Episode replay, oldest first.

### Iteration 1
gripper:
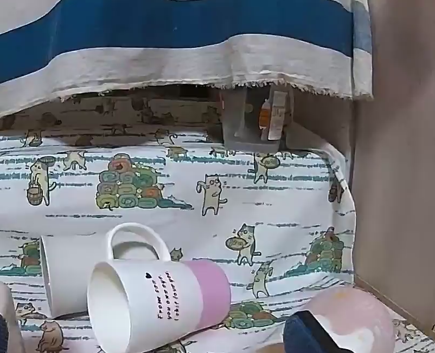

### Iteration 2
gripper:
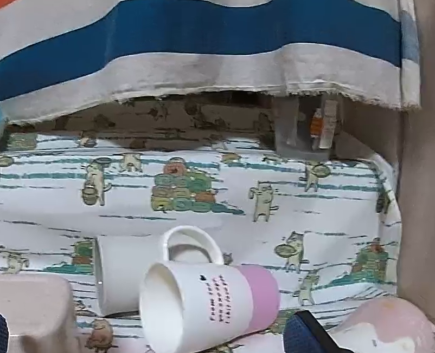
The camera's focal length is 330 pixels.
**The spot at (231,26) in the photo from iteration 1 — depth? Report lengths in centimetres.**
33.9 centimetres

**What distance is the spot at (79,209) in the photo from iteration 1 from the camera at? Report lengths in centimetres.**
33.9 centimetres

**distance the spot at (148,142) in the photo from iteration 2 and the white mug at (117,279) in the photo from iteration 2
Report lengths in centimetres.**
23.0 centimetres

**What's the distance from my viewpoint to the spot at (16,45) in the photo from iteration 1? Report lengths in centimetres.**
33.0 centimetres

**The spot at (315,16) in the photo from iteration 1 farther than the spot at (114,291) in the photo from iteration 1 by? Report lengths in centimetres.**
10.2 centimetres

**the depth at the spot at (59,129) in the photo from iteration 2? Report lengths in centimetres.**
48.7 centimetres

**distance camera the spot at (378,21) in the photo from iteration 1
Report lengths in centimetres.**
36.4 centimetres

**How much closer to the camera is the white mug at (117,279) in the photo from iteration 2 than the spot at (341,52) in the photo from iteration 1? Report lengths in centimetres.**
9.9 centimetres

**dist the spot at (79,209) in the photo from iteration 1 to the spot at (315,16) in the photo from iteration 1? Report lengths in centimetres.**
34.5 centimetres

